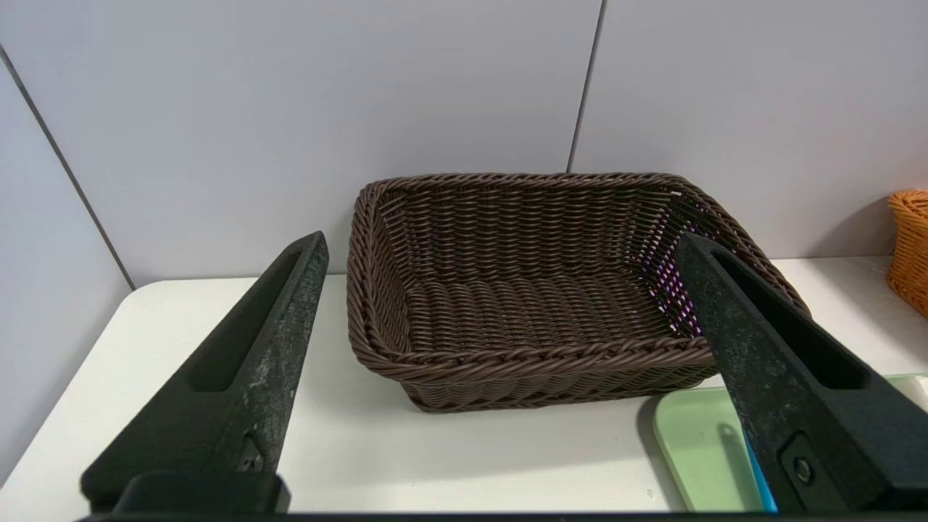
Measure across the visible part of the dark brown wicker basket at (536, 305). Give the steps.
Real size ~ 19.1 cm
Edge pixels: (571, 173), (583, 402)
Apparent size = sqrt((583 - 571)**2 + (402 - 173)**2) = 229 px
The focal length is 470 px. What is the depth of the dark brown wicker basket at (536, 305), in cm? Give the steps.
Depth = focal length * real size / apparent size = 470 * 19.1 / 229 = 39.2 cm
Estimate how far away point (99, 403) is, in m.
0.34
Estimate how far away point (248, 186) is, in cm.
39.7
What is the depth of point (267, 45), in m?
0.33
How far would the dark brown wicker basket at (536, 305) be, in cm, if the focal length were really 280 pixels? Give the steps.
Depth = focal length * real size / apparent size = 280 * 19.1 / 229 = 23.4 cm
